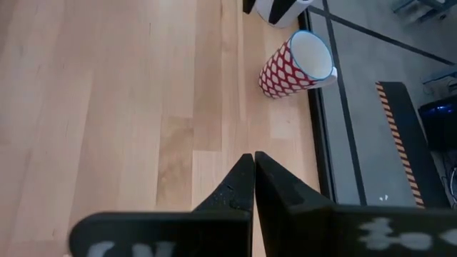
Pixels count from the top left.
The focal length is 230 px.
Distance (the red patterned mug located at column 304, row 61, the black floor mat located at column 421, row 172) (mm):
2344
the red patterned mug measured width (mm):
77
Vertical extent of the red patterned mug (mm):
104
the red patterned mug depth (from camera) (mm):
347
